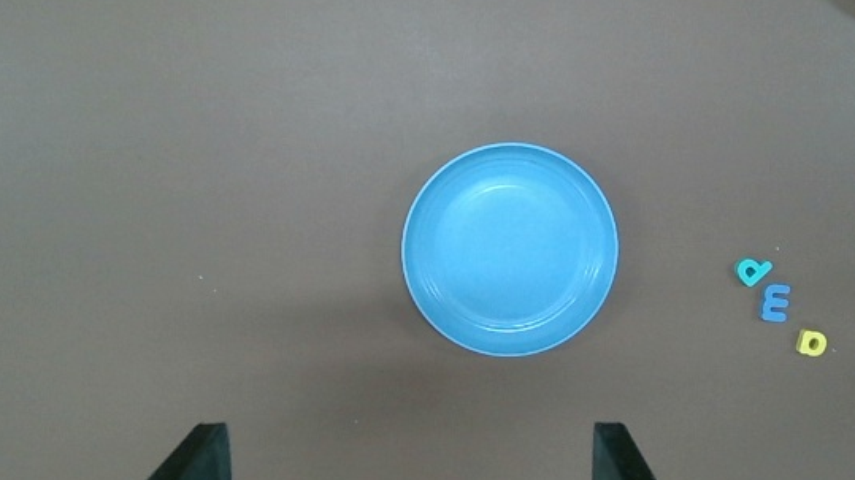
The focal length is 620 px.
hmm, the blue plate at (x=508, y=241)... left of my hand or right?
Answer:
I'm going with right.
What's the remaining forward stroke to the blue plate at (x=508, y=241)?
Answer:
416 mm or so.
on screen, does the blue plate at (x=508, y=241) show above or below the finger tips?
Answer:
The blue plate at (x=508, y=241) appears above the finger tips in the shot.
